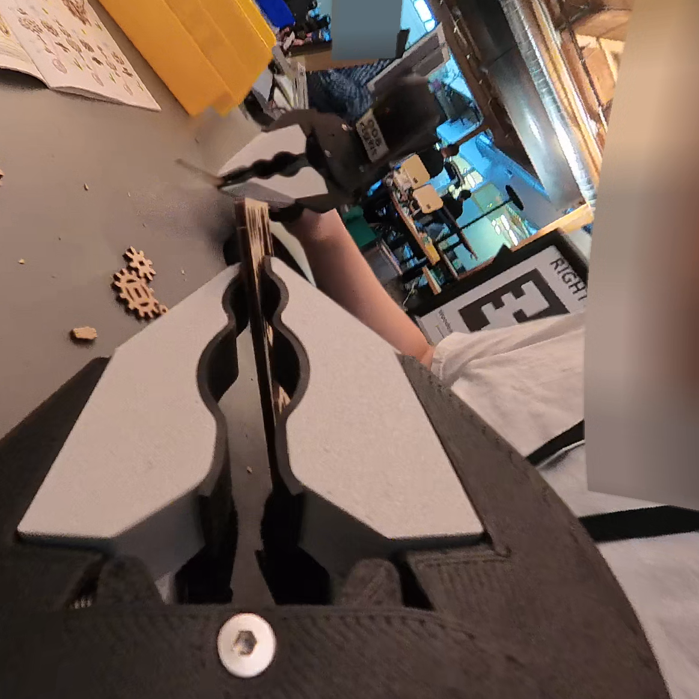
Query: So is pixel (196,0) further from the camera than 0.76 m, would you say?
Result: no
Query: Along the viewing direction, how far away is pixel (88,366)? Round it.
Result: 0.09 m
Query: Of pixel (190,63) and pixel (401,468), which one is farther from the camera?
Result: pixel (190,63)
